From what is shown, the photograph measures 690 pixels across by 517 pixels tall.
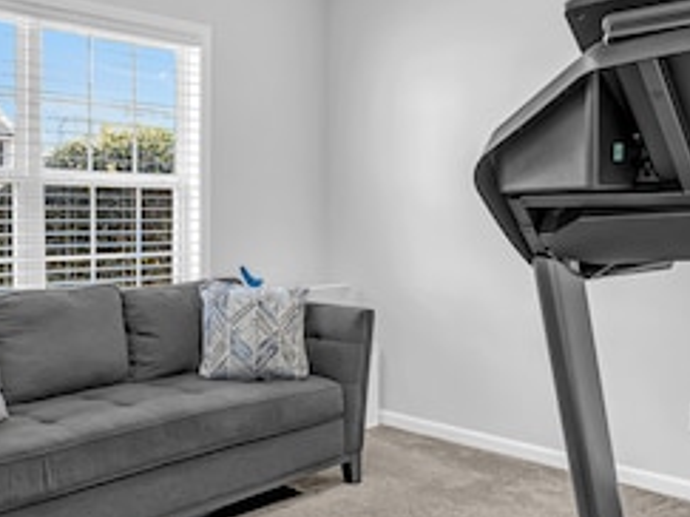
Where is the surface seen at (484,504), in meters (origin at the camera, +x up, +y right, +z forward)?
(-1.00, 0.55, 3.60)

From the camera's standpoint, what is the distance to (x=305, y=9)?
487cm

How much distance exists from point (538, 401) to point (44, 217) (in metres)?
2.47

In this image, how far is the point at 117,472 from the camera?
2.81m

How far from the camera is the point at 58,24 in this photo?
12.0 feet

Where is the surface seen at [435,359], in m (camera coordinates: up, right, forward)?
(-0.52, 0.45, 4.56)

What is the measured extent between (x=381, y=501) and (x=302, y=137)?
7.14ft

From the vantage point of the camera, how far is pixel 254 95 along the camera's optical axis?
457 cm

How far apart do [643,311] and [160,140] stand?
2396 mm

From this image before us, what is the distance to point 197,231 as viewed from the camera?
4.30m

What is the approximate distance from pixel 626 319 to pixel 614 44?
2.81 m

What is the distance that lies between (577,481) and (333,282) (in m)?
3.44

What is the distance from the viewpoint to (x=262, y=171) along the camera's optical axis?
4.63m

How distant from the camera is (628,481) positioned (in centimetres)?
392

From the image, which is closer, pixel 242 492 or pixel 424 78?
pixel 242 492

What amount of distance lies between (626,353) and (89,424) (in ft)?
7.77

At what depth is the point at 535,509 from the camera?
11.6ft

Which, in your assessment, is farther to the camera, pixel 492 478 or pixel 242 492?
pixel 492 478

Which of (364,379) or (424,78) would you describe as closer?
(364,379)

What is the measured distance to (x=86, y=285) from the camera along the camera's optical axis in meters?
3.65

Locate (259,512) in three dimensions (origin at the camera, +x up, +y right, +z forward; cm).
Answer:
(-100, -36, 339)
